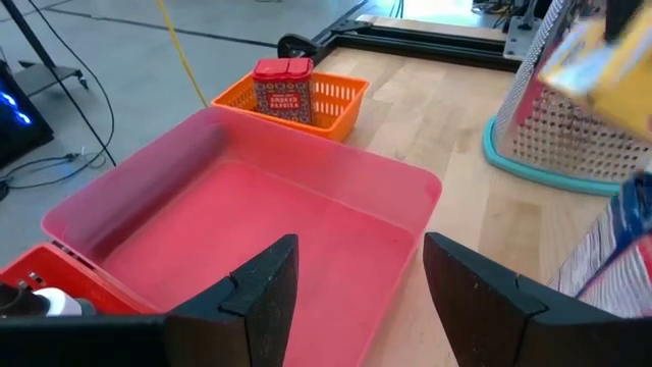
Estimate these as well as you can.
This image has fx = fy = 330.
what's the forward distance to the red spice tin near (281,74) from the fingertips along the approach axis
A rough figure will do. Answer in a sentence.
In the gripper's forward direction, the gap from the tips to the red spice tin near (281,74) measures 28 centimeters.
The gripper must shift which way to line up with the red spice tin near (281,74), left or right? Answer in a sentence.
With respect to the fingers, the red spice tin near (281,74) is located on the left.
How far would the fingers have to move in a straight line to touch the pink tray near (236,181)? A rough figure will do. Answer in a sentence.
Distance from the claw tips to the pink tray near (236,181) is estimated at 27 centimeters.
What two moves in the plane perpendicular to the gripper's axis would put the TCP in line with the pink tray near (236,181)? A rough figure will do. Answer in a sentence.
The alignment correction needed for the pink tray near (236,181) in the gripper's frame is 11 centimeters to the left and 6 centimeters down.
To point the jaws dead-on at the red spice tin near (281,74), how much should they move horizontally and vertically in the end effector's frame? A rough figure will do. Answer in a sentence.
In the gripper's frame, pointing the fingers straight at the red spice tin near (281,74) calls for a shift of 6 centimeters to the left and 5 centimeters up.
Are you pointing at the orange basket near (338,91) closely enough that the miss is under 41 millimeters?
Yes
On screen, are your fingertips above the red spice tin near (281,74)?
No.
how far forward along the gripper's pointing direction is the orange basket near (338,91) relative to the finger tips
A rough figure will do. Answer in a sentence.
Looking down the gripper's axis, the fingertips are behind the orange basket near (338,91) by 32 centimeters.
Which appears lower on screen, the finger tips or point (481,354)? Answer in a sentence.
In the photo, point (481,354) appears lower than the finger tips.
